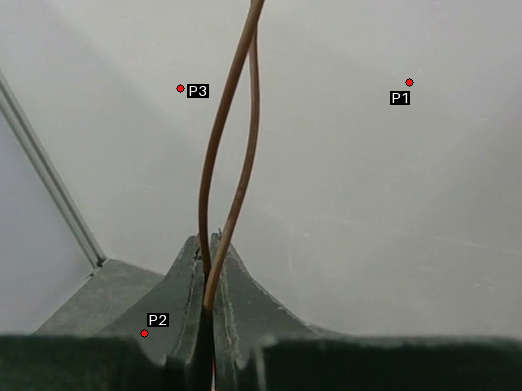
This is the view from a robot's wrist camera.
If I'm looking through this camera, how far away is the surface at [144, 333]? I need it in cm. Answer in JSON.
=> {"value_cm": 7.6}
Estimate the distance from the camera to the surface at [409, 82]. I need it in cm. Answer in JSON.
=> {"value_cm": 49.7}
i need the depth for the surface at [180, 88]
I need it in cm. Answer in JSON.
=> {"value_cm": 67.2}
